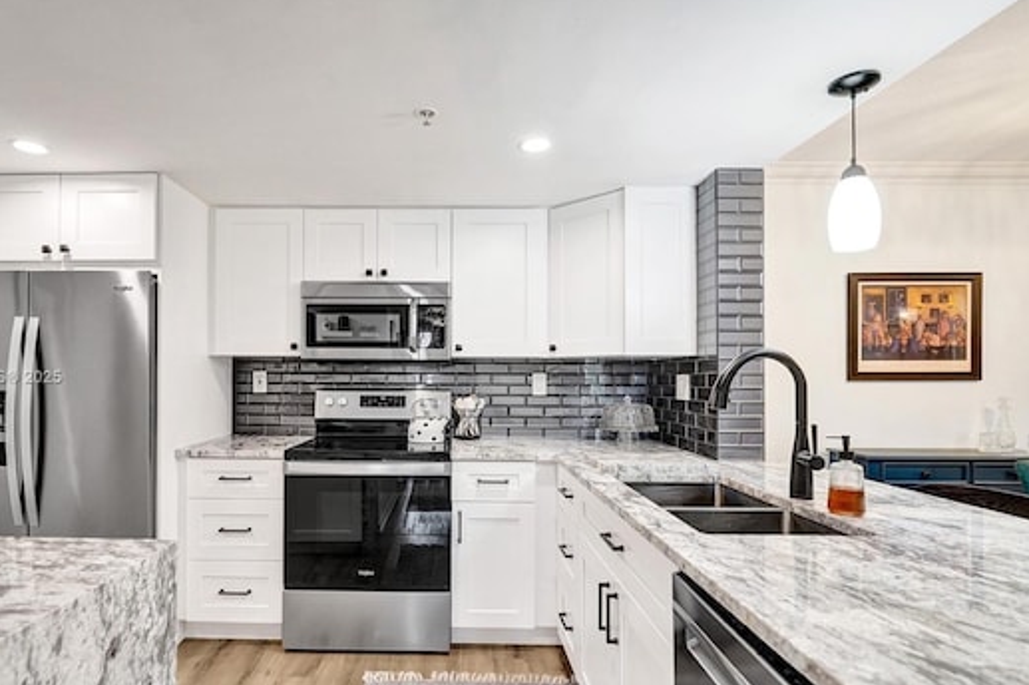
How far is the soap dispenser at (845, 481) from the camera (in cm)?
150.6
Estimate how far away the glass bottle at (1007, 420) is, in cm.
291.8
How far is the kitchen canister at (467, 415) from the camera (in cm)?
334.0
